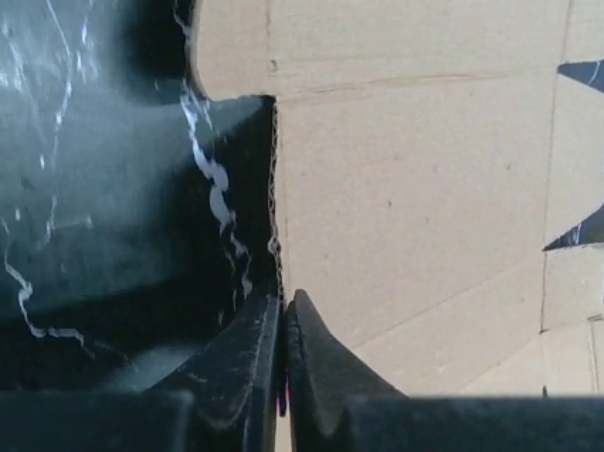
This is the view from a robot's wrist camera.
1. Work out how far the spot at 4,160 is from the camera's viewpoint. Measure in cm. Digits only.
11.8
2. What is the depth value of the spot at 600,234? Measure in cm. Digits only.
34.3
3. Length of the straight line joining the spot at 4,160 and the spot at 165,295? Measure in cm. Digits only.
5.3
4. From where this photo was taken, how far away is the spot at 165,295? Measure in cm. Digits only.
14.9
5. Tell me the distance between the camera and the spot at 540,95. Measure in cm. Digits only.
25.6
